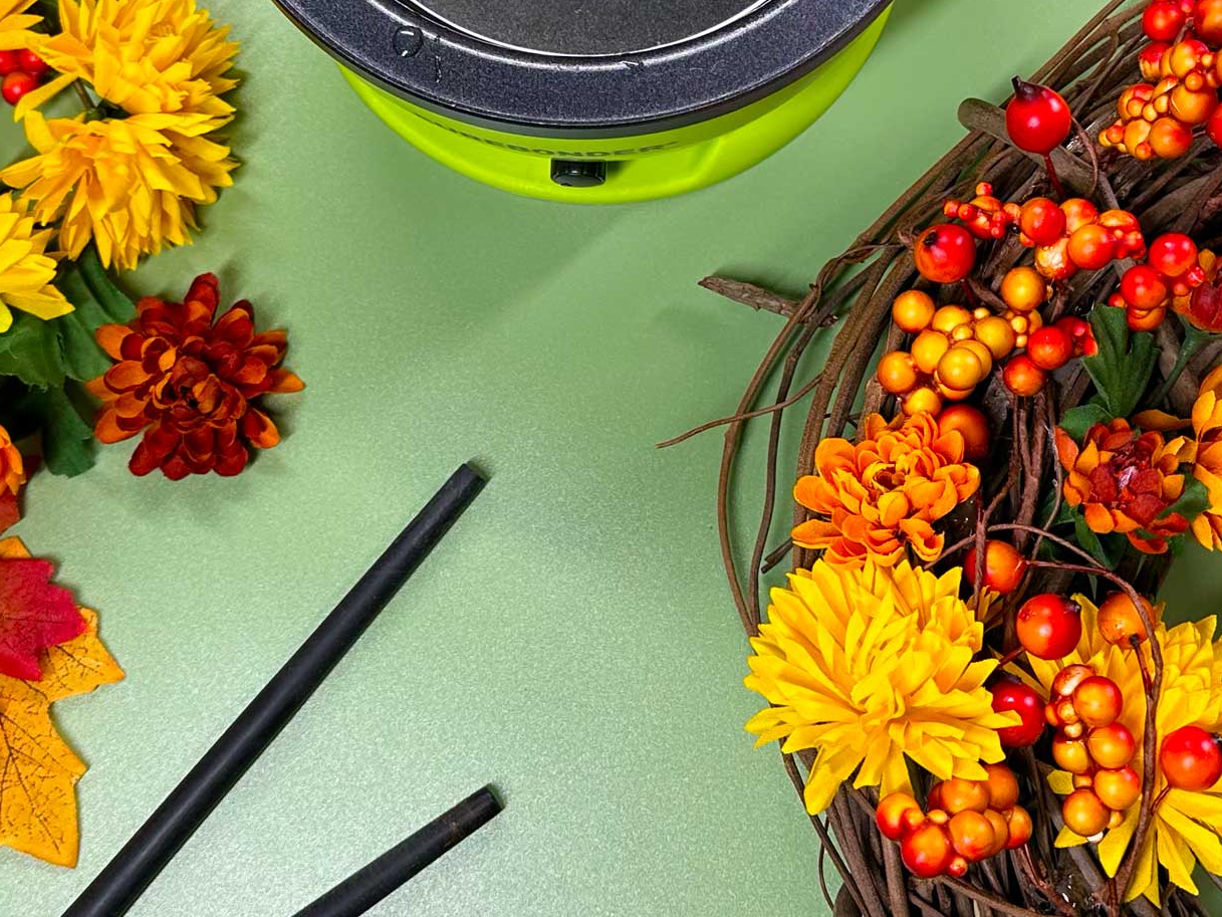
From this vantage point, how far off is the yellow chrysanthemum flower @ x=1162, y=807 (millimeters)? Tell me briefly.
In camera coordinates, the yellow chrysanthemum flower @ x=1162, y=807 has a depth of 478 mm.
